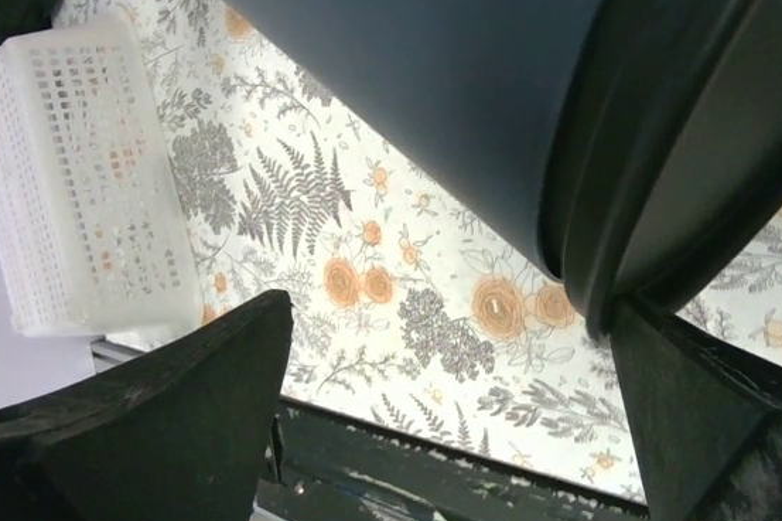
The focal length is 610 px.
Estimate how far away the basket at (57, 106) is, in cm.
56.7
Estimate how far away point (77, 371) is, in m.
0.810
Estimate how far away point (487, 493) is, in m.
0.429
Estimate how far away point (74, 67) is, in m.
0.576
